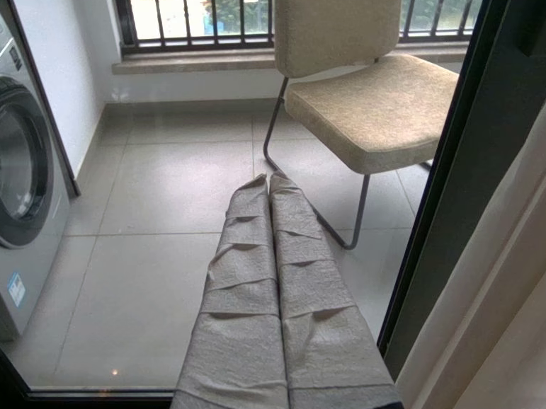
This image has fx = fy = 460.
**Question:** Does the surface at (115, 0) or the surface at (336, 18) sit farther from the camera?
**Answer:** the surface at (115, 0)

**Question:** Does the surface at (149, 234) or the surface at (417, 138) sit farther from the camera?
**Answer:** the surface at (149, 234)

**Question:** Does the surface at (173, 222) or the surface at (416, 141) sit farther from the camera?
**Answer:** the surface at (173, 222)

